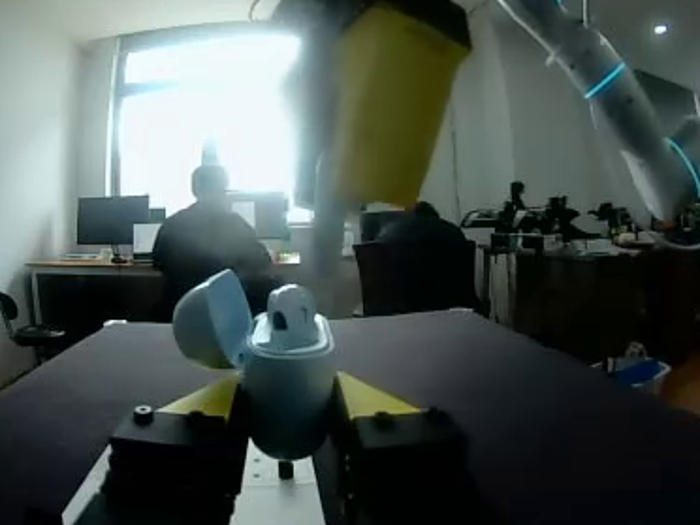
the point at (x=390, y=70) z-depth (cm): 7.1
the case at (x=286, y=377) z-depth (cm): 9.9
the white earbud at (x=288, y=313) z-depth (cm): 10.9
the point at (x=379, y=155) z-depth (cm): 7.7
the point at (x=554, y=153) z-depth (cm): 276.2
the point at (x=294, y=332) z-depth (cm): 10.7
